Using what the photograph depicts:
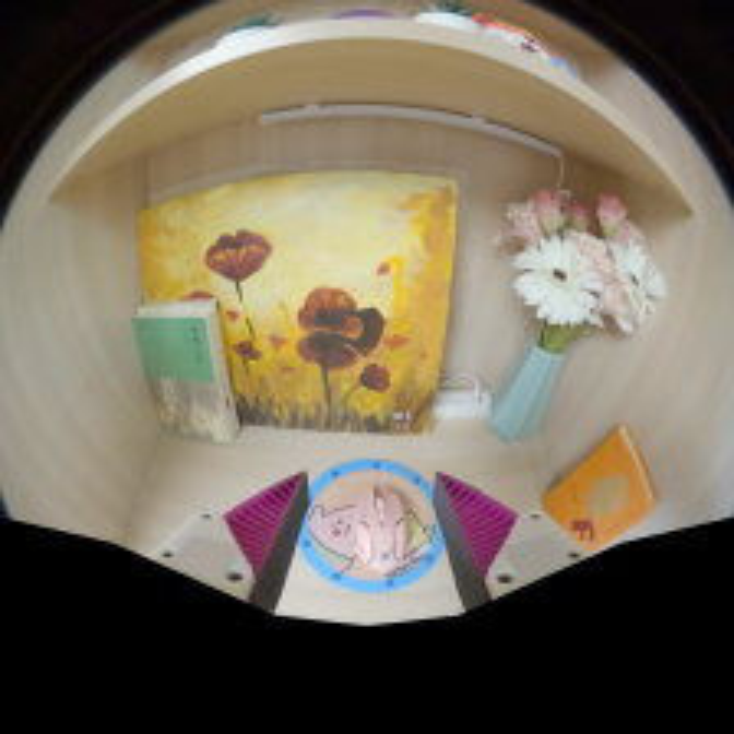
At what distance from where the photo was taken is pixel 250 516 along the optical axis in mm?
99

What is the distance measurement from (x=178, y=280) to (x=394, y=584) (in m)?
0.54

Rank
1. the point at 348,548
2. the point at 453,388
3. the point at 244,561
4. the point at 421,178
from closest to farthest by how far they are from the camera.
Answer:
1. the point at 244,561
2. the point at 421,178
3. the point at 348,548
4. the point at 453,388

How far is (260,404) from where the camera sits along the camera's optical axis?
1.504 ft

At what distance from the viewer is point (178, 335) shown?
1.171 feet

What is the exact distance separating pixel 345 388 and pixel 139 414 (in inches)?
14.96

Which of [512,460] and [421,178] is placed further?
[512,460]

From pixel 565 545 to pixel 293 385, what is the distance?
1.367 feet

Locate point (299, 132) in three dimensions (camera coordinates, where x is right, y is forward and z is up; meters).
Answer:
(-0.092, 0.280, 0.315)

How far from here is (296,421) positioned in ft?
1.54

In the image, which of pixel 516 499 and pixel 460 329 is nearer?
pixel 516 499

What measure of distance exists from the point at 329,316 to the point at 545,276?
0.917 feet

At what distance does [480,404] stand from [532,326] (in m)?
0.18

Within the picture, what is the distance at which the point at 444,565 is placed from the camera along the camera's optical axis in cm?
31.0

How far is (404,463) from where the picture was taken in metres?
0.44

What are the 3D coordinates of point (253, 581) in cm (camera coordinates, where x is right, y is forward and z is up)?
(-3.3, 6.0, -6.3)

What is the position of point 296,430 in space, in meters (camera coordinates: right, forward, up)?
(-0.125, 0.485, -0.114)

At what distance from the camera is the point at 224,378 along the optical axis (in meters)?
0.42

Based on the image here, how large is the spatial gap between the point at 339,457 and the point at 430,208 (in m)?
0.39

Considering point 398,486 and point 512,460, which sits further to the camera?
point 512,460

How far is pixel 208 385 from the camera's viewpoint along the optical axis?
1.293ft

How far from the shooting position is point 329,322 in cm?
38.8

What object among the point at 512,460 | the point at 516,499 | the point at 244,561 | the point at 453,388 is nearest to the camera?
the point at 244,561
